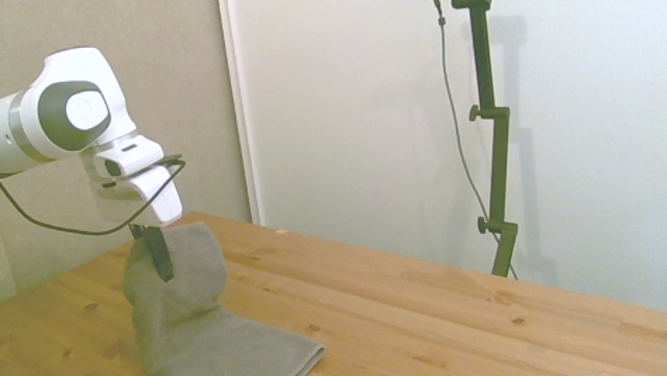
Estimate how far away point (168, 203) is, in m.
0.73
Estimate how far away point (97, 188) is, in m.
0.84
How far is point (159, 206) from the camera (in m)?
0.72
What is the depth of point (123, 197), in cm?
78.6
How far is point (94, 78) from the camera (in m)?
0.73
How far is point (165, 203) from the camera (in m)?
0.72
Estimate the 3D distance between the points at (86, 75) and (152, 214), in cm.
19.9
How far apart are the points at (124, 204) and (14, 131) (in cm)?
19.2
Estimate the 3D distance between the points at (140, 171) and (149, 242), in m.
0.13
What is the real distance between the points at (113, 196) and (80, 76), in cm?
19.0
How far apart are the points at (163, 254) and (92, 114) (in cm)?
24.2
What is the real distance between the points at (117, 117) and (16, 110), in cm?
13.4
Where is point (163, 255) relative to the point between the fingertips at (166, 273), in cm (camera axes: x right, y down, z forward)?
-0.1, -3.0, -1.7
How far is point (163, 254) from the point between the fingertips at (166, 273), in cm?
3.7
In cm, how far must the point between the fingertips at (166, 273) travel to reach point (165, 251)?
4.0
